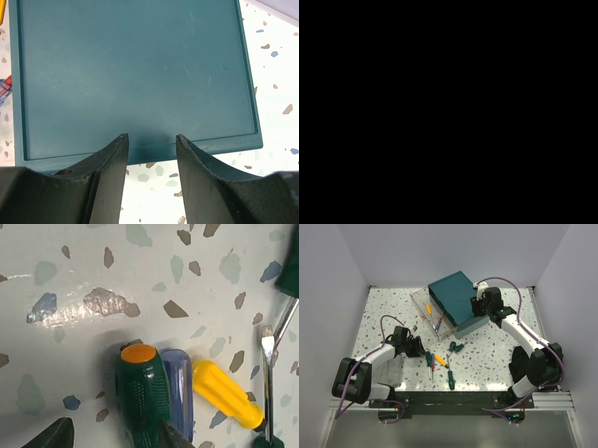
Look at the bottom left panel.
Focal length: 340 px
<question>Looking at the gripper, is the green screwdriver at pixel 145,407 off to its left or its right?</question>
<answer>right</answer>
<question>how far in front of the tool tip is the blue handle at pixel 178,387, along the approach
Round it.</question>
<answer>3 centimetres</answer>
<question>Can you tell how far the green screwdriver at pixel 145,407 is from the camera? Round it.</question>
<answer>16 centimetres</answer>
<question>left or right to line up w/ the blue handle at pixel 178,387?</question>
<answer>right</answer>
